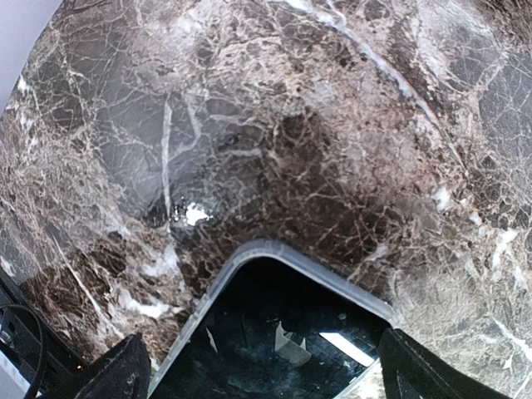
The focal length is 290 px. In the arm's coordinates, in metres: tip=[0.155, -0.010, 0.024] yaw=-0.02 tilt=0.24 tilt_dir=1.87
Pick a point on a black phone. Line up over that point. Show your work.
Black phone: at (258, 332)
Going straight down, the gripper lands at: (267, 340)
Offset right in the image ≈ -0.004 m
Offset up in the image ≈ 0.004 m
Image right, in the arm's axes = (cos(yaw), sin(yaw)) = (cos(-0.02), sin(-0.02)) = (1.000, -0.020)
Image up, in the arm's axes = (-sin(yaw), cos(yaw)) = (0.020, 1.000)
Move = offset right · image right + offset up · image up = -0.004 · (1.000, -0.020) + 0.004 · (0.020, 1.000) = (-0.004, 0.004) m
Goal = tip + move = (0.155, -0.010) + (-0.004, 0.004) = (0.151, -0.006) m
Distance to move = √((-0.004)² + 0.004²) = 0.006 m
Lined up already (within 0.02 m)? 0.006 < 0.02, so yes
